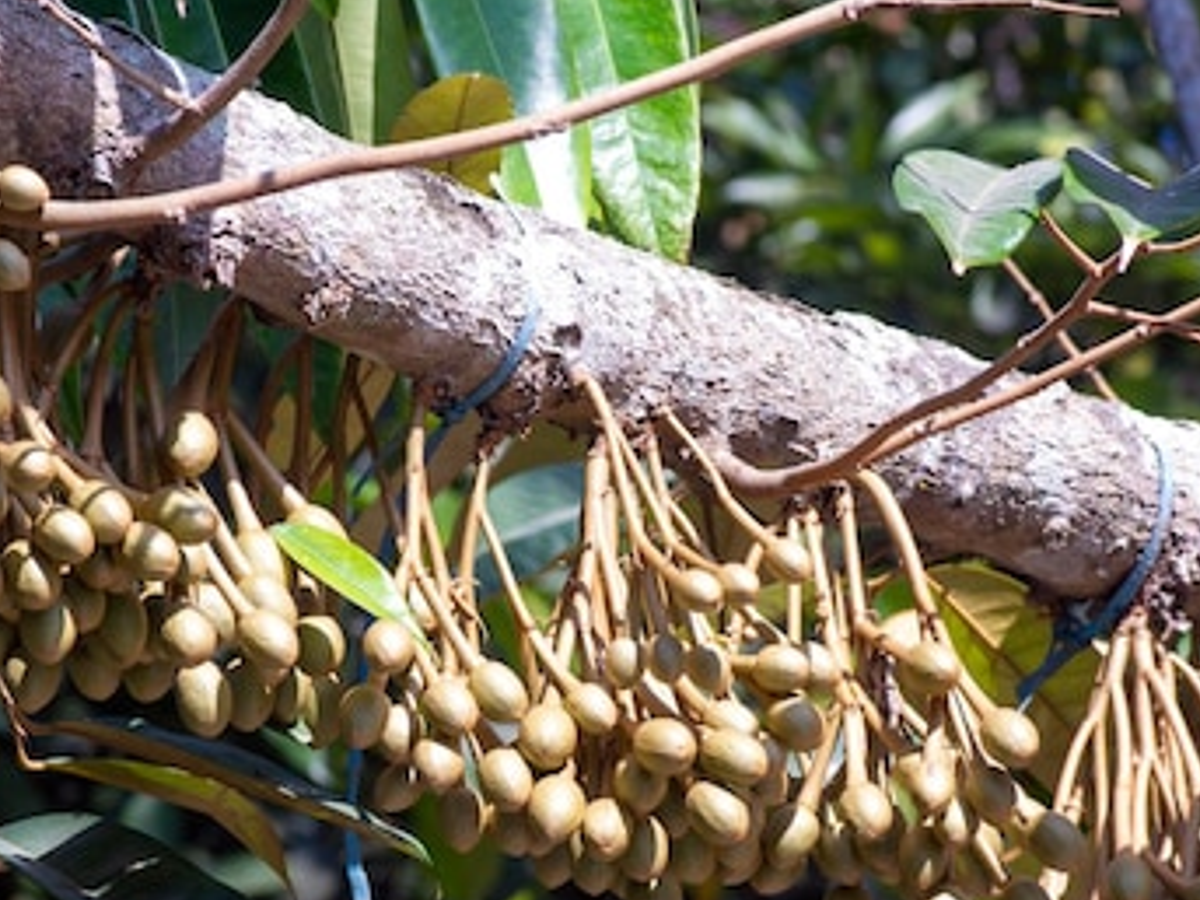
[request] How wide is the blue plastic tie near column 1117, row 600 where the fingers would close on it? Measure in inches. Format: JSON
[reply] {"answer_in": 0.3}
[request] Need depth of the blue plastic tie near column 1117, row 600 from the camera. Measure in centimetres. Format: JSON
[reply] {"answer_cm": 121.1}
